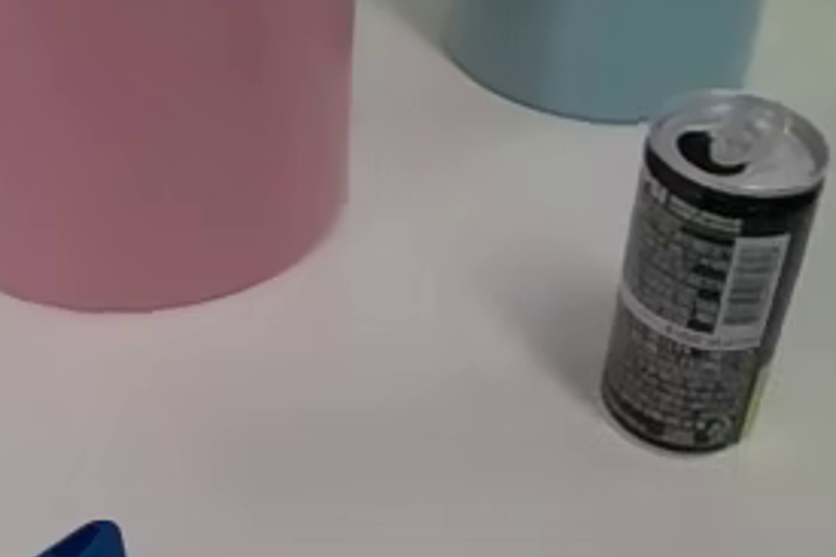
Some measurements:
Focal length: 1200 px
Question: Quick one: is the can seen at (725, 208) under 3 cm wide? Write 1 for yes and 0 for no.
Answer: 0

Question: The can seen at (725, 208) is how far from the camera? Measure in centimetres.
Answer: 32.4 cm

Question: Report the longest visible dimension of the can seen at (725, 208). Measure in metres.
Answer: 0.113 m

